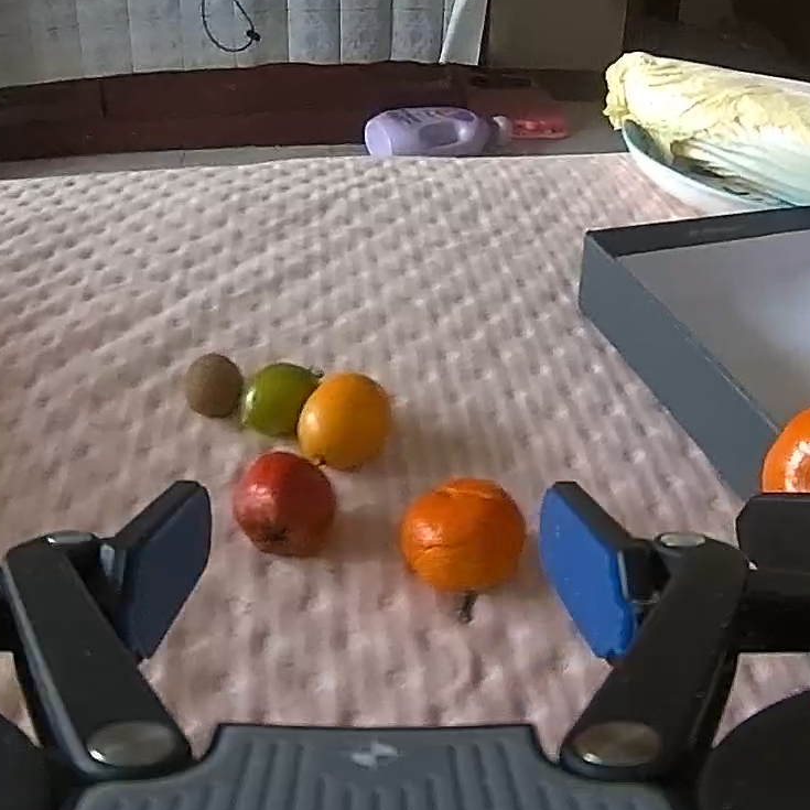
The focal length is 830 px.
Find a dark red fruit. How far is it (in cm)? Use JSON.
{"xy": [283, 504], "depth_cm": 25.8}
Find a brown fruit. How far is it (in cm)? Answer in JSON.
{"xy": [212, 385], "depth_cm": 32.6}
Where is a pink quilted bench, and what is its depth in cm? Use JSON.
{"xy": [50, 300], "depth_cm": 40.8}
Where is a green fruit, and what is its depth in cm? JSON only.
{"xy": [276, 399], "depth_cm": 31.3}
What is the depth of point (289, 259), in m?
0.446
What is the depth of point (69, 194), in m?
0.518
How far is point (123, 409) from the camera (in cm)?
33.4
